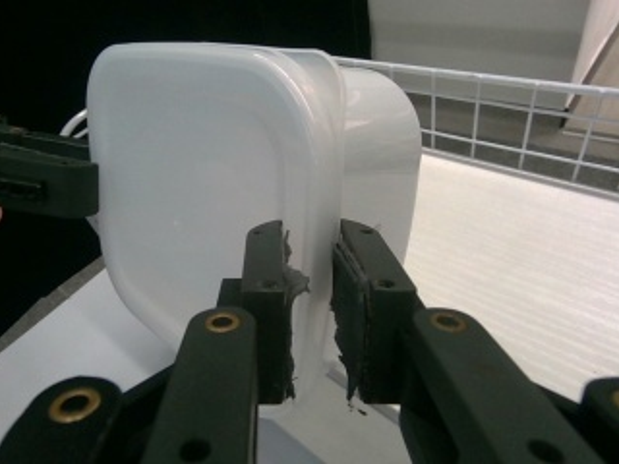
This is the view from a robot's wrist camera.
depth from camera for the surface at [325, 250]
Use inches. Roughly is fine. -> 5 inches.
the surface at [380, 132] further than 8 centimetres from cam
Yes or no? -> Yes.
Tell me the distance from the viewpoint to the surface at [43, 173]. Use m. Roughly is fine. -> 0.15 metres.
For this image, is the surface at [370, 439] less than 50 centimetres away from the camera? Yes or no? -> Yes.
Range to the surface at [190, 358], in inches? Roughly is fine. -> 2 inches.
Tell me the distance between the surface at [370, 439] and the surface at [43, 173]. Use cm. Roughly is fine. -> 29 centimetres.
